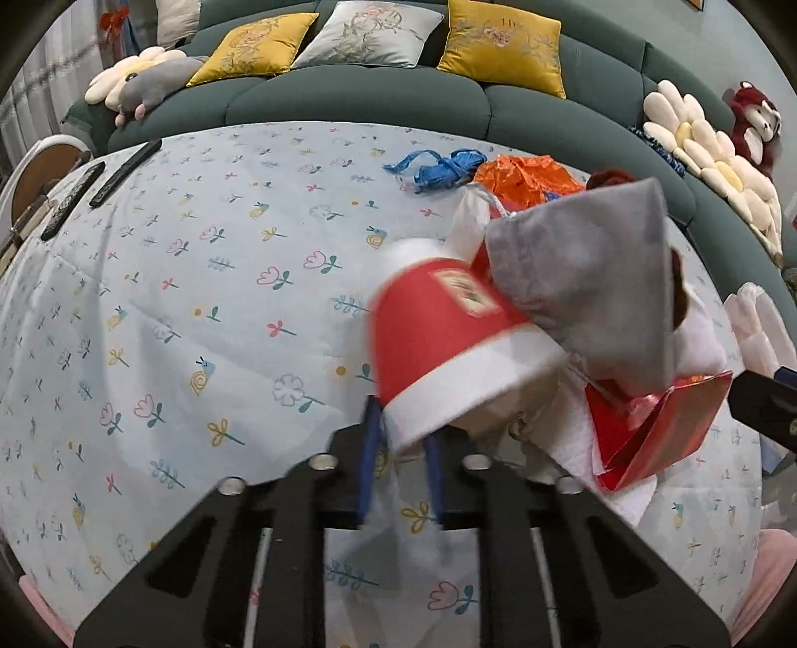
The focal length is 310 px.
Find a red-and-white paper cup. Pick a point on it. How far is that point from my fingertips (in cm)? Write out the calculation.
Where the fingertips would meet: at (399, 403), depth: about 13.1 cm
Red-and-white paper cup: at (452, 347), depth: about 10.3 cm
Forward = object depth - fingertip depth = 10.3 - 13.1 = -2.8 cm
Right of the fingertips: about 1.8 cm
Down from the fingertips: about -2.7 cm
Distance = sqrt(forward^2 + right^2 + down^2) = sqrt((-2.8)^2 + 1.8^2 + (-2.7)^2) = 4.3 cm
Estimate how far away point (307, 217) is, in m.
0.207
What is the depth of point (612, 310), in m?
0.092
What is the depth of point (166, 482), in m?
0.101
